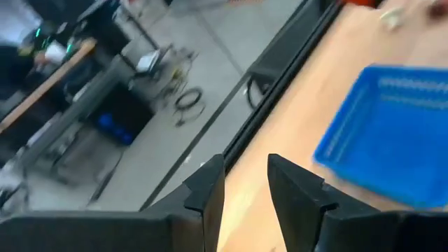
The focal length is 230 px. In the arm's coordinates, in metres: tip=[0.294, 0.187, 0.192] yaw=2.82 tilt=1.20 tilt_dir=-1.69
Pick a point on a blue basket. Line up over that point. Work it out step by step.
Blue basket: at (383, 146)
Where the gripper would land: below the picture
Offset right in the picture ≈ 0.109 m
Offset up in the picture ≈ 0.116 m
Picture right, in the arm's axes = (cos(yaw), sin(yaw)) = (cos(2.82), sin(2.82)) = (-0.949, 0.316)
Picture up, in the arm's axes = (-sin(yaw), cos(yaw)) = (-0.316, -0.949)
Move = offset right × picture right + offset up × picture up = 0.109 × (-0.949, 0.316) + 0.116 × (-0.316, -0.949) = (-0.140, -0.076) m
Target = tip + move = (0.294, 0.187) + (-0.140, -0.076) = (0.154, 0.111) m
Length of the move = √((-0.140)² + (-0.076)²) = 0.159 m
Already lined up (within 0.02 m)? 0.159 ≥ 0.02, so no
